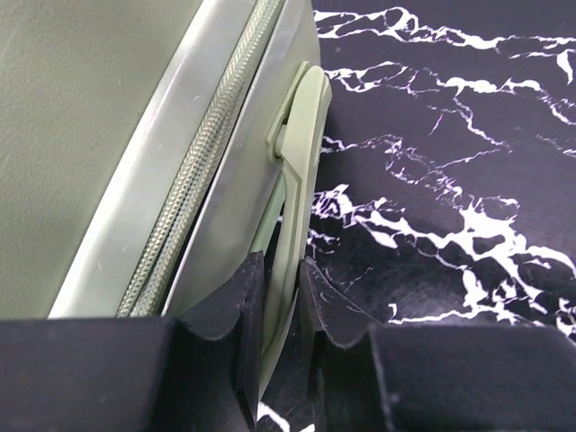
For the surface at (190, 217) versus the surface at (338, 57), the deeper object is the surface at (338, 57).
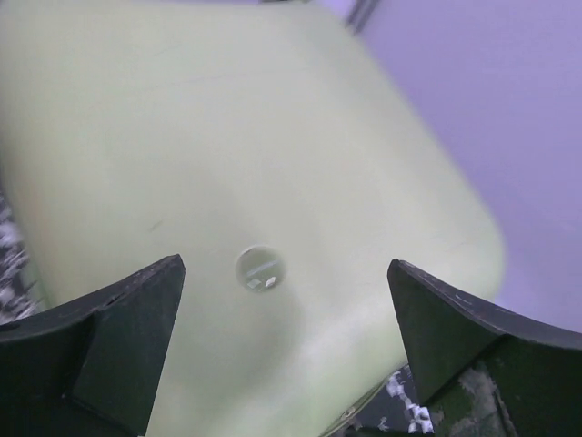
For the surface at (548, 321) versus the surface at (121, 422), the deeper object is the surface at (548, 321).
